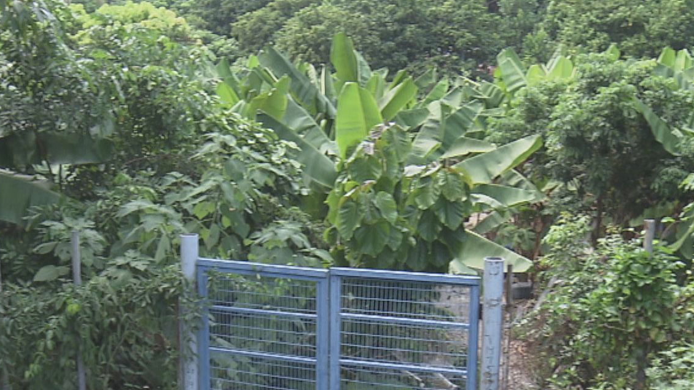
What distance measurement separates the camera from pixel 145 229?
4575 mm

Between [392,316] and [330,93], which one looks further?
[330,93]

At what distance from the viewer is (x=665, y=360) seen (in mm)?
4479

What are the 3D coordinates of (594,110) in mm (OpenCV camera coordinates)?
(2147, -738, 8024)

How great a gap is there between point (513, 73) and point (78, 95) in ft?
27.2

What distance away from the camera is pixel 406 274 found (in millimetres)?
4168

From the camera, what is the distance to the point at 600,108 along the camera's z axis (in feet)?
26.2

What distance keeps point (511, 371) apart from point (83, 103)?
2.83 m

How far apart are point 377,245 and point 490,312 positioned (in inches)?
52.6

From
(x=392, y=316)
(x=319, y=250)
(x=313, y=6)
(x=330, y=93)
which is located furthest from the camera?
(x=313, y=6)

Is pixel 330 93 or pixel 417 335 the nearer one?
pixel 417 335

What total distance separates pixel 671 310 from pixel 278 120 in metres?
4.03

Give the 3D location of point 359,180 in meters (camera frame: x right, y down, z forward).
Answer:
(0.08, -0.09, 5.76)

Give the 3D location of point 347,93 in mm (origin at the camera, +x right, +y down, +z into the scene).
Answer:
(2, -839, 7353)

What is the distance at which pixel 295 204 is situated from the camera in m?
6.25

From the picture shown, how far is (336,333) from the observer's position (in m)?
4.28

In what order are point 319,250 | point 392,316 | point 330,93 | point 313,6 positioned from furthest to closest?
point 313,6
point 330,93
point 319,250
point 392,316

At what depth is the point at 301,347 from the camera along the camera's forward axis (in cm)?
439

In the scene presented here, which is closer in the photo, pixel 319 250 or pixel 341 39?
pixel 319 250

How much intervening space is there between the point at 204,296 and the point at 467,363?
133 cm

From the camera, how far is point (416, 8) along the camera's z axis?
2092cm

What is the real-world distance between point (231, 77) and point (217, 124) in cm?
357

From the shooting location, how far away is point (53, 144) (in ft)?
17.3
